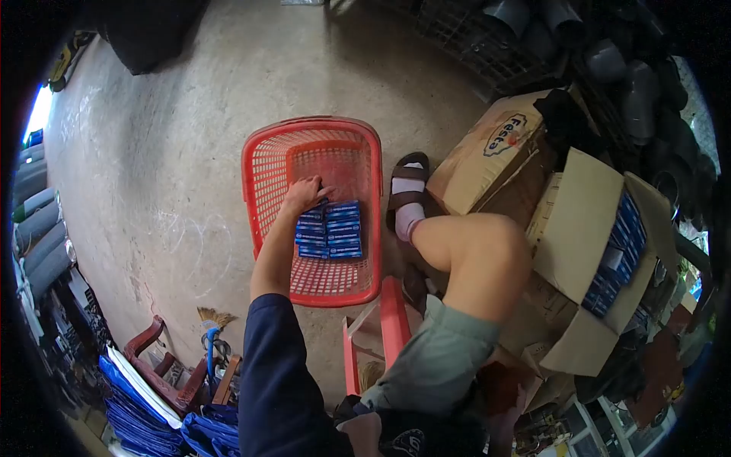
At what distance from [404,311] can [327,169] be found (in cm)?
48.9

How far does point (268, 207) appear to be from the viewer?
1.898 ft

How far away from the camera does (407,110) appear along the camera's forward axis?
0.635 metres

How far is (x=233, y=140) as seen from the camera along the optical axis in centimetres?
63.0

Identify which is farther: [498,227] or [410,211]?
[410,211]

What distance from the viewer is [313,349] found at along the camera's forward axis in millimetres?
955

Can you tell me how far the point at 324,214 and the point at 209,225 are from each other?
0.502 metres

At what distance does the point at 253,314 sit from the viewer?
0.257 meters

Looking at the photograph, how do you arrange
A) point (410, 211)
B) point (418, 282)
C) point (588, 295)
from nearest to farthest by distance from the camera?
1. point (588, 295)
2. point (410, 211)
3. point (418, 282)

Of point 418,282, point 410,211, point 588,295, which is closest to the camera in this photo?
point 588,295

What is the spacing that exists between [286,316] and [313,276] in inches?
16.43

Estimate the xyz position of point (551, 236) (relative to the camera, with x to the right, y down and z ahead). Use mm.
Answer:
(262, 4, 262)

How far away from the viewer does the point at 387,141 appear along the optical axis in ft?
2.211

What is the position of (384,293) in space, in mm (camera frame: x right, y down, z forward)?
(44, 189, 719)

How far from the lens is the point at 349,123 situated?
0.437 metres

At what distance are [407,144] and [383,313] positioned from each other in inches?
19.93

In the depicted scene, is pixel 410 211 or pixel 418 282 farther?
pixel 418 282

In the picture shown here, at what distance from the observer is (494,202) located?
0.388m

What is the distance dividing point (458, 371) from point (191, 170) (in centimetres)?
99.2

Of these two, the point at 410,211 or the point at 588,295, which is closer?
the point at 588,295

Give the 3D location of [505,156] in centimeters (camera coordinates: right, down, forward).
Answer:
(25.5, -14.4, 37.0)

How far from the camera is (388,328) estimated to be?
1.938ft

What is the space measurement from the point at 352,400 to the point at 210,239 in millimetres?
776
